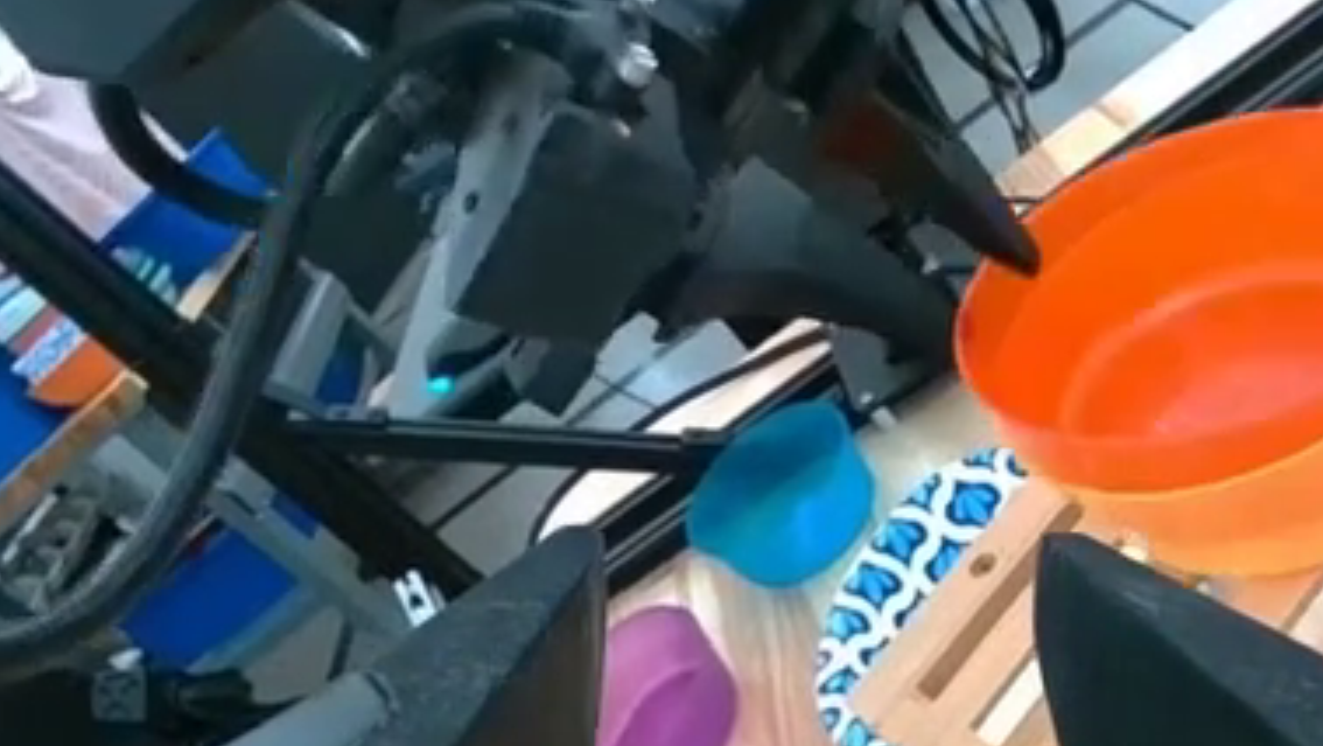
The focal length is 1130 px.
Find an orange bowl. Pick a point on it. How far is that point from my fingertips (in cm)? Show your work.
Where the fingertips would meet: pixel (827, 577), depth: about 10.9 cm
Orange bowl: pixel (1251, 348), depth: about 29.1 cm
Ahead = object depth - fingertip depth = 29.1 - 10.9 = 18.2 cm
Right of the fingertips: about 12.7 cm
Down from the fingertips: about -2.8 cm
Straight-line distance = sqrt(ahead^2 + right^2 + down^2) = sqrt(18.2^2 + 12.7^2 + (-2.8)^2) = 22.4 cm
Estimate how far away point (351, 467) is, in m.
0.731
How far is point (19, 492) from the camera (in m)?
2.287
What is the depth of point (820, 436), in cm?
70.8
